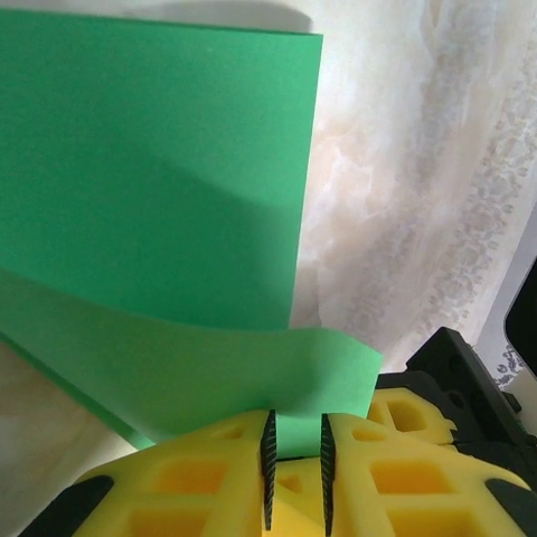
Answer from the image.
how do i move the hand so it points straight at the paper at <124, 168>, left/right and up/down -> 1.1 inches left, 2.2 inches up
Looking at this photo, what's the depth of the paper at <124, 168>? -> 2.6 inches
